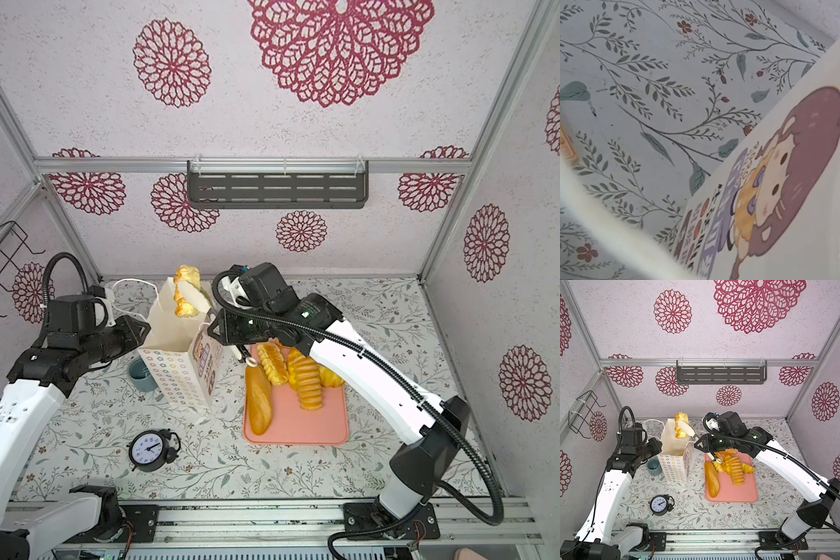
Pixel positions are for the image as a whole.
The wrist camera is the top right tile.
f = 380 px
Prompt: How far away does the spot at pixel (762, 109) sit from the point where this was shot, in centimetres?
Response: ~44.8 centimetres

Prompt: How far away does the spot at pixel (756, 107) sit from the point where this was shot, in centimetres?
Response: ~44.6 centimetres

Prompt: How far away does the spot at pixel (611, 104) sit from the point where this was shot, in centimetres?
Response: ~38.7 centimetres

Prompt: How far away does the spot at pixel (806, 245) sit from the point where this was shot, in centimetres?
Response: ~10.7 centimetres

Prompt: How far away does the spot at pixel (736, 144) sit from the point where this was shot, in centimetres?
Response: ~41.6 centimetres

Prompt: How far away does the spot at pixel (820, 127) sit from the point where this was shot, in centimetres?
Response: ~13.8 centimetres

